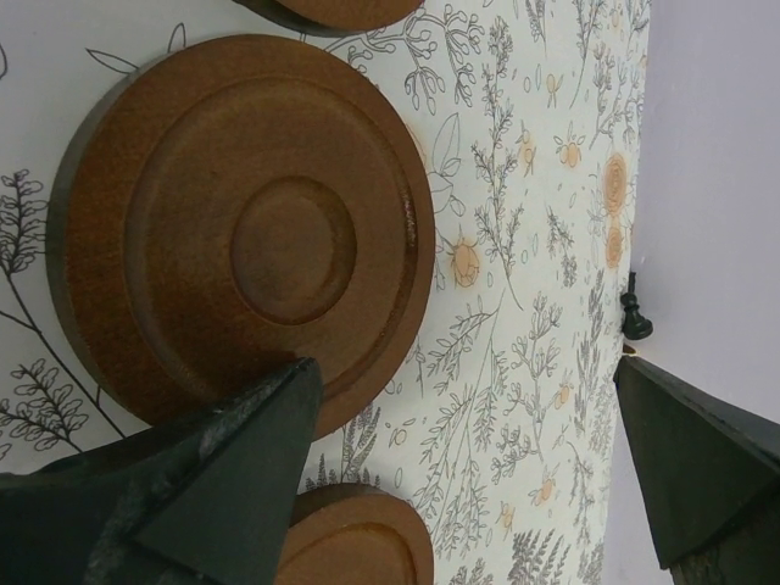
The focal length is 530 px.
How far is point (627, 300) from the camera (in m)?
0.372
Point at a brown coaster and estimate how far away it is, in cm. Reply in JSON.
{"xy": [241, 219], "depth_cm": 13.1}
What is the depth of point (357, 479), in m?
0.186
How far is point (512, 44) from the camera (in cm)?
22.7
